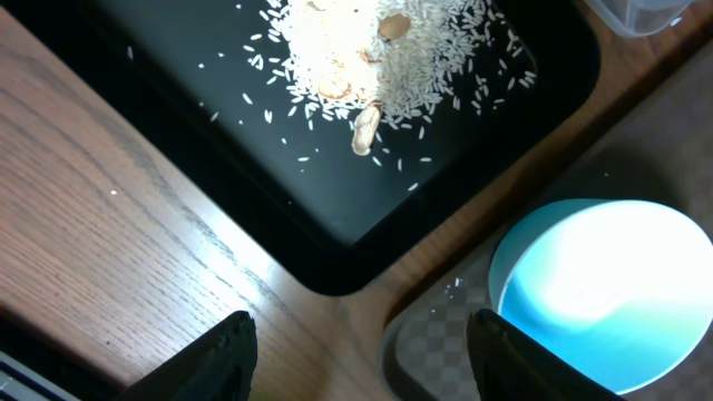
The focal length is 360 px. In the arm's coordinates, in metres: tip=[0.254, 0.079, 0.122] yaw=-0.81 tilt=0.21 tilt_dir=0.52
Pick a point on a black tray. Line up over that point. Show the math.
Black tray: at (332, 216)
Going straight down, the gripper lands at: (347, 203)
Offset right in the image ≈ -0.009 m
Offset up in the image ≈ -0.008 m
Image right, in the arm's axes = (cos(yaw), sin(yaw)) = (cos(-0.81), sin(-0.81)) = (0.689, -0.724)
Image up, in the arm's axes = (-sin(yaw), cos(yaw)) = (0.724, 0.689)
Move = offset right × image right + offset up × image up = -0.009 × (0.689, -0.724) + (-0.008) × (0.724, 0.689) = (-0.012, 0.001) m
Target = tip + move = (0.254, 0.079) + (-0.012, 0.001) = (0.242, 0.080) m
Length of the move = √((-0.012)² + 0.001²) = 0.012 m
Lined up before moving (within 0.02 m)? 0.012 < 0.02, so yes
